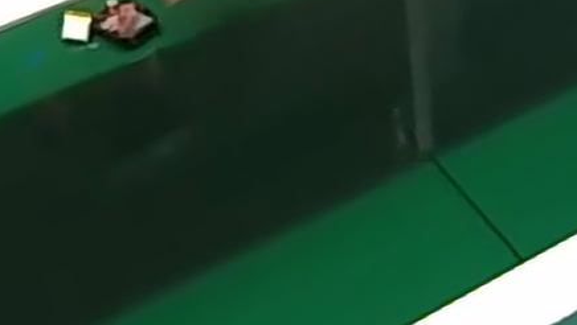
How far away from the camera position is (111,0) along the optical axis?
722 mm

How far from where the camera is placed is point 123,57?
0.717 meters

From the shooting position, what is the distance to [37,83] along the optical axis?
2.329ft

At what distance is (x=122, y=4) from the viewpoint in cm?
71.8

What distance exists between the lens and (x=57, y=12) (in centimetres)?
72.6

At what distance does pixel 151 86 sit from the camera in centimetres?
123.3

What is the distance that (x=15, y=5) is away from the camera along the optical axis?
0.732 meters

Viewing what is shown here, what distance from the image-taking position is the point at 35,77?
0.710 m

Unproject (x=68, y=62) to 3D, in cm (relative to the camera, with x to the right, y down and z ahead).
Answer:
(-15.8, -7.2, 71.3)

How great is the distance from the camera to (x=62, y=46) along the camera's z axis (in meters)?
0.716
